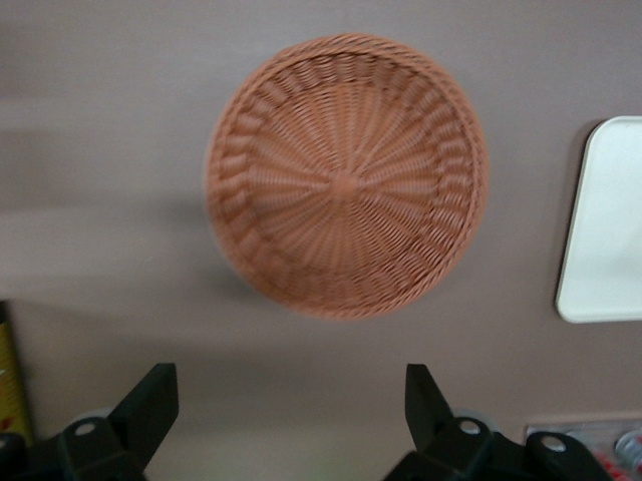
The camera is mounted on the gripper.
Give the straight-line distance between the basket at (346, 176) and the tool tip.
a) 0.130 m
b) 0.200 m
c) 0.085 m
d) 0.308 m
d) 0.308 m
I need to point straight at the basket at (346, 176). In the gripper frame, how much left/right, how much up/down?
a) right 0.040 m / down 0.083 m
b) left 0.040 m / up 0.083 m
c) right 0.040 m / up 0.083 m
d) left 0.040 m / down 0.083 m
c) right 0.040 m / up 0.083 m
